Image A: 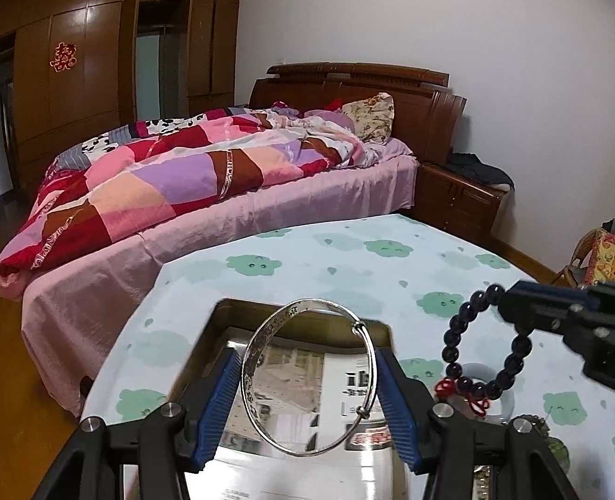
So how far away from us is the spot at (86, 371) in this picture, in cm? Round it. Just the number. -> 60
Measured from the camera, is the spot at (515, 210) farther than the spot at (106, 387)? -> Yes
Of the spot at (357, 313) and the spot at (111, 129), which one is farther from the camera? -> spot at (111, 129)
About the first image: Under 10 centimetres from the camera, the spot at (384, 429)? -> No
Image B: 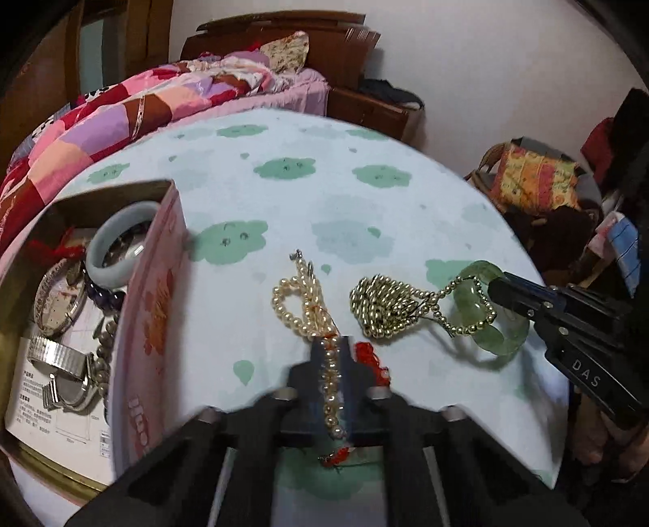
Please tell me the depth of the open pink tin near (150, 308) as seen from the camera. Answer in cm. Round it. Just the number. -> 10
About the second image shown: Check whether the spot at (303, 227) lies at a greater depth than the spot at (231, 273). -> Yes
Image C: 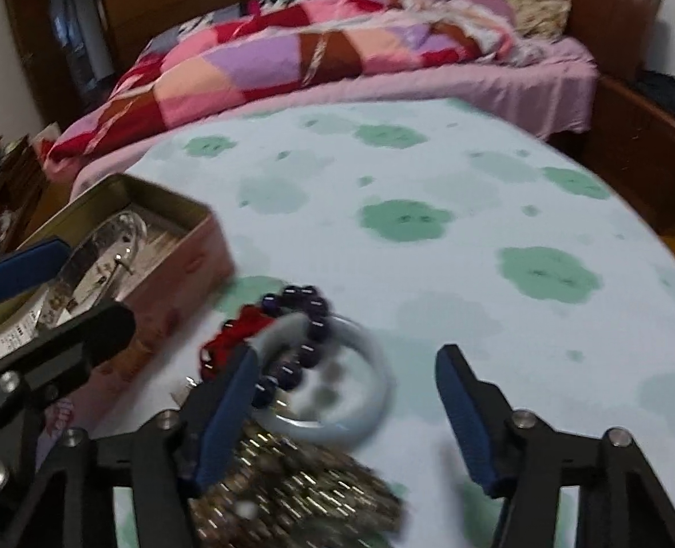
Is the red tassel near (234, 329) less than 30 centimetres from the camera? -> Yes
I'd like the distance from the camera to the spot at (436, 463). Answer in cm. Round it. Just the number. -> 14
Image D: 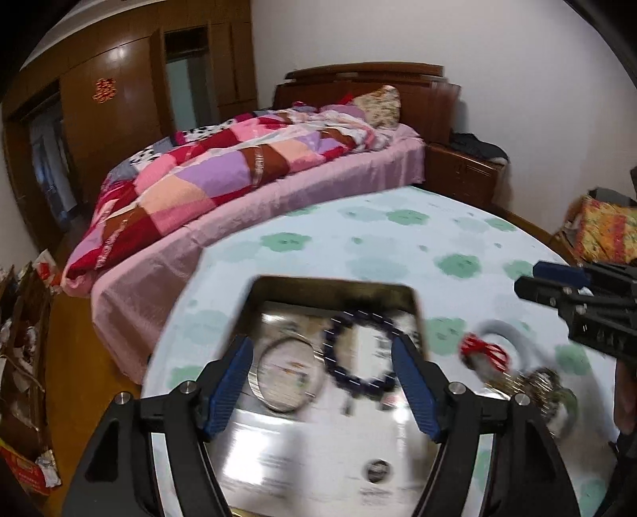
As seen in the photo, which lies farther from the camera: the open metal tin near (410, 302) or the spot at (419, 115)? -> spot at (419, 115)
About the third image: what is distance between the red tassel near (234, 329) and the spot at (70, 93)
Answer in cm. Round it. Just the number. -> 419
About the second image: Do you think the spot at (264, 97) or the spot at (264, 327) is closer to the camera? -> spot at (264, 327)
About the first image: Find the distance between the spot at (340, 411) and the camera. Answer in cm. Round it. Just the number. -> 20
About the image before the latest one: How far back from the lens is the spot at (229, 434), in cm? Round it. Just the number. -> 8
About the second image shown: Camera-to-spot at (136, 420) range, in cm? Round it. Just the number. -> 7
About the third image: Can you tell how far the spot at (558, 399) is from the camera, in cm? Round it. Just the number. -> 14
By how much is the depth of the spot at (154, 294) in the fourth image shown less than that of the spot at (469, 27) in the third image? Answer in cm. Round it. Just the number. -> 34
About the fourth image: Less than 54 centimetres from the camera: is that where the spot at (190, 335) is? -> Yes
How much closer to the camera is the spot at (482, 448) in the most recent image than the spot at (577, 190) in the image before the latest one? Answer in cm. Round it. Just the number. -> 12
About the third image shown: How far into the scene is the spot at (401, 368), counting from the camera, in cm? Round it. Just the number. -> 17
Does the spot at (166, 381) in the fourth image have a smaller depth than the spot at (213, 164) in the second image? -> Yes
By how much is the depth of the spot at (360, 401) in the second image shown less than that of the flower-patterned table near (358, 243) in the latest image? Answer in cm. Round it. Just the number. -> 24
